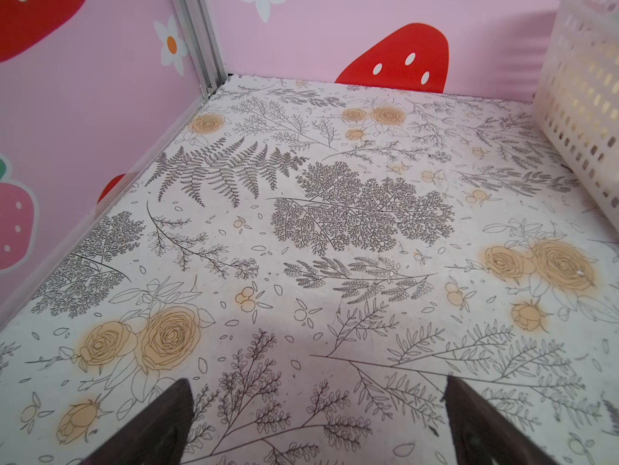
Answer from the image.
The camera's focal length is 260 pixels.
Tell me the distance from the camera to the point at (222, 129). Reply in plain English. Along the camera's viewing axis, the point at (222, 129) is 31.2 centimeters out.
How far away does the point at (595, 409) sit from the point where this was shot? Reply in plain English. The estimated depth of the point at (595, 409) from the camera is 13.0 centimeters.
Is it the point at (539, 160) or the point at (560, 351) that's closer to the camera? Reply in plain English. Of the point at (539, 160) and the point at (560, 351), the one in front from the camera's view is the point at (560, 351).
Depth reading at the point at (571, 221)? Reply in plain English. The distance between the lens and the point at (571, 221) is 20.6 centimeters.
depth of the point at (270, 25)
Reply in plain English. Along the camera's viewing axis, the point at (270, 25) is 38.0 centimeters out.
